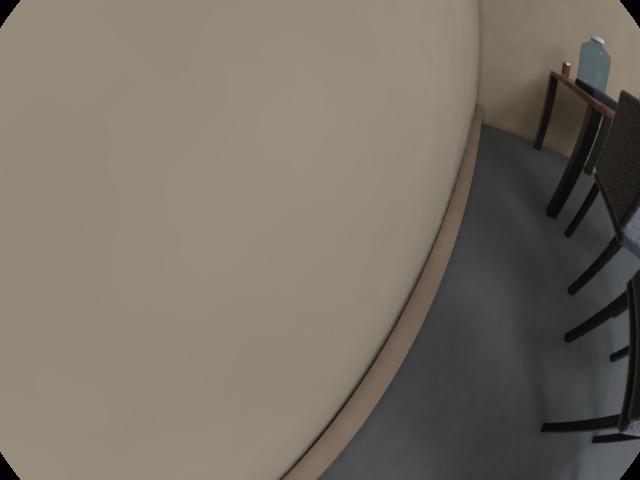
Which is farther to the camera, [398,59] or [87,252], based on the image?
[398,59]

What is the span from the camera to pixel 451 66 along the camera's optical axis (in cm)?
23.9

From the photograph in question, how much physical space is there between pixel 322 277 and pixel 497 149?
2049 mm

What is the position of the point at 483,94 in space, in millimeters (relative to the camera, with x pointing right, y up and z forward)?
(1515, 1348, 1463)

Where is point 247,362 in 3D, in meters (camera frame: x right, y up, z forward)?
(-0.032, -0.055, 0.090)

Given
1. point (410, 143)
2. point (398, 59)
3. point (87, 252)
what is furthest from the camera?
point (410, 143)

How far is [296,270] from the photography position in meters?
0.097

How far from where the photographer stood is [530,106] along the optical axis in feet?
3.952

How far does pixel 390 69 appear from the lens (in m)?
0.100

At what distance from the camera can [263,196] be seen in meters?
0.067

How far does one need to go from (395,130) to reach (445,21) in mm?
230

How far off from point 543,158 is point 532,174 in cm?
42.6

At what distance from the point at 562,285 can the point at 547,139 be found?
1.638 m

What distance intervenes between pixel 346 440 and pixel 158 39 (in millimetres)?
719

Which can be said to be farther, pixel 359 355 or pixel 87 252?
pixel 359 355

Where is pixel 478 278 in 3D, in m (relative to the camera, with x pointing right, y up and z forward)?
(0.687, -0.167, 0.831)

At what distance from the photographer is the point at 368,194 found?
0.130 meters

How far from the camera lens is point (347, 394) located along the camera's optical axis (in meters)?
0.496

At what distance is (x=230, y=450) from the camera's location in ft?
0.349

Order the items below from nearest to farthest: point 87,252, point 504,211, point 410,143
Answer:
point 87,252 → point 410,143 → point 504,211

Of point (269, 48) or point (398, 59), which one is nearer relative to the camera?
point (269, 48)

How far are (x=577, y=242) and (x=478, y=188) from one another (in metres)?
0.759

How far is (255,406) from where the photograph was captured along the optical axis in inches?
4.40
